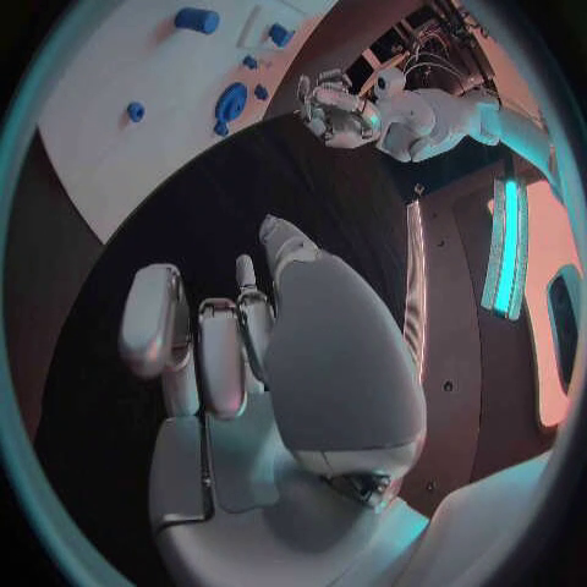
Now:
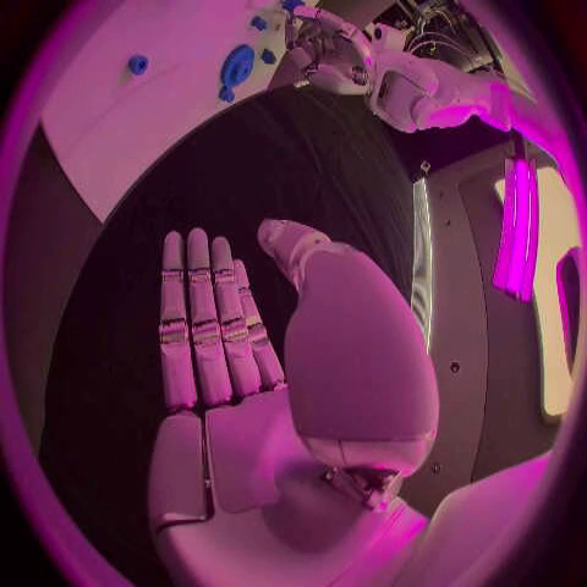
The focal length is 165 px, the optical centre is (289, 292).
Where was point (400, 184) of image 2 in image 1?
[394, 206]
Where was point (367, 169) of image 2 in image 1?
[361, 193]
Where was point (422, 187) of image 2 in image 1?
[416, 209]
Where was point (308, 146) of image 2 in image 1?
[303, 171]
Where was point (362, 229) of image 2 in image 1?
[354, 252]
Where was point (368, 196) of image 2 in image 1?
[361, 219]
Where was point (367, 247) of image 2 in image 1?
[359, 270]
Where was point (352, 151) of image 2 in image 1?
[347, 175]
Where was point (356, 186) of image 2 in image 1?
[349, 210]
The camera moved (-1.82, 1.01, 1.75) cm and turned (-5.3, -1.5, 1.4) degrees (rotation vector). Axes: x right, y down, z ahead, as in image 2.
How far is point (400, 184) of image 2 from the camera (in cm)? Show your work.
Match in image 1: (394, 206)
Lens distortion: too large to triangulate
Depth by eye ≈ 153.8 cm
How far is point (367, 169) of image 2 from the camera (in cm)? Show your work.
Match in image 1: (361, 193)
Lens distortion: too large to triangulate
Depth by eye ≈ 109.4 cm
